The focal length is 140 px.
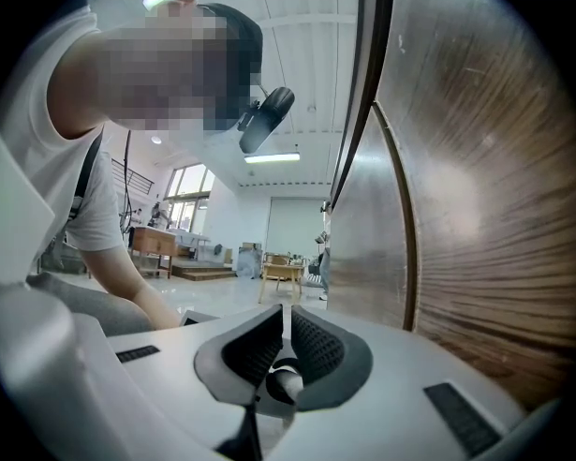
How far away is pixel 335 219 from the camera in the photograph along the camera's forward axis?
0.43 m

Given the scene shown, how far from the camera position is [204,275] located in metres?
2.68

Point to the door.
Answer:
(509, 228)

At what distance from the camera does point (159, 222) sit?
3.10 metres

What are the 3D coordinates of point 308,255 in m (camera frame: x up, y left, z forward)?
(-0.823, -0.685, 4.612)

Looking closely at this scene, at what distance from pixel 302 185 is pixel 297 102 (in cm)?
300.5

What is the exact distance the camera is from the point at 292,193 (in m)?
4.91

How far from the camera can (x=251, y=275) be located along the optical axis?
393.3 centimetres

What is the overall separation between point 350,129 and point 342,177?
0.13 meters

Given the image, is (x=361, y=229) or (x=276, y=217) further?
(x=276, y=217)

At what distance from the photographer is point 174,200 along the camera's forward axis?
606.1 cm

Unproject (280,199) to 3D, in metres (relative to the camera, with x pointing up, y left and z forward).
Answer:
(1.148, 0.271, 5.086)

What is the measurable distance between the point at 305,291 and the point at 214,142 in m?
4.07

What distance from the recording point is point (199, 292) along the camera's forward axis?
6.010 feet

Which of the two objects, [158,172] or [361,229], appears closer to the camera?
[361,229]

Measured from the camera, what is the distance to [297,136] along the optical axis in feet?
9.05

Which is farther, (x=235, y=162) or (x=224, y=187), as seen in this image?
(x=224, y=187)

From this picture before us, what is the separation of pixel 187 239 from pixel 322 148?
4674mm
